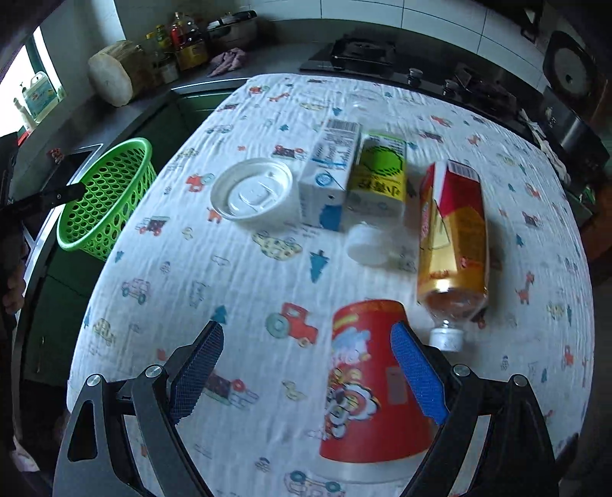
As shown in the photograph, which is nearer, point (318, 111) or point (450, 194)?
point (450, 194)

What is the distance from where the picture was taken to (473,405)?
0.158ft

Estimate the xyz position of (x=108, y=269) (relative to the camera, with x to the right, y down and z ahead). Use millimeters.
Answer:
(-265, 12, 235)

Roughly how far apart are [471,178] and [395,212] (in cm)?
9.0

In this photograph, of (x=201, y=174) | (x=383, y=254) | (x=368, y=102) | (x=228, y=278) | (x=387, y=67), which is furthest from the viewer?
(x=387, y=67)

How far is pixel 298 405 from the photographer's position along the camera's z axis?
16.8cm

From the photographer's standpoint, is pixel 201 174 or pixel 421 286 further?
pixel 201 174

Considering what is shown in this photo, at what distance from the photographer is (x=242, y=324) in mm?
201

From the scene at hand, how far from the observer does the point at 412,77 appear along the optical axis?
449 millimetres

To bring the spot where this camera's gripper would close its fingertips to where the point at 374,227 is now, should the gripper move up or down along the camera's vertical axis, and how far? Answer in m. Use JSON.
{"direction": "up", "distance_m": 0.063}

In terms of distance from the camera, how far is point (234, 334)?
0.197m

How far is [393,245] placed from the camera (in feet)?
0.740

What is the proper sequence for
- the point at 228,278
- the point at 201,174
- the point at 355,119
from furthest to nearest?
the point at 355,119 > the point at 201,174 > the point at 228,278

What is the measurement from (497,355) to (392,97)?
1.555 feet

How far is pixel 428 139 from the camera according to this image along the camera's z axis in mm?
302

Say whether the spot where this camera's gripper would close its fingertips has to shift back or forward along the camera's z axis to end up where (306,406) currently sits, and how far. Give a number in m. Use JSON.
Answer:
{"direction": "forward", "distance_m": 0.038}

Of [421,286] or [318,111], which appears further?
[318,111]

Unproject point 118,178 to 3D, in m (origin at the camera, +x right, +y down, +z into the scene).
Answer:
(-0.451, -0.198, 0.409)

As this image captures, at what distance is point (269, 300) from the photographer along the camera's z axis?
0.210 m

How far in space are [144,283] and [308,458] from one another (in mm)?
246

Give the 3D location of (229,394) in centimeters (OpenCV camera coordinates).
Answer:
(-6.6, 11.7, 17.4)

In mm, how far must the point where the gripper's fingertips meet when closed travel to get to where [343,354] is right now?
32

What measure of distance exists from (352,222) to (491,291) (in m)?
0.173

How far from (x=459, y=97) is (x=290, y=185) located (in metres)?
0.611

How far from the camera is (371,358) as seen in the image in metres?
0.124

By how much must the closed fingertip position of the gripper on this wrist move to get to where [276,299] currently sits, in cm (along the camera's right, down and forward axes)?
(-2.7, -0.1, 8.0)

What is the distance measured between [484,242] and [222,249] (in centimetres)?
24.8
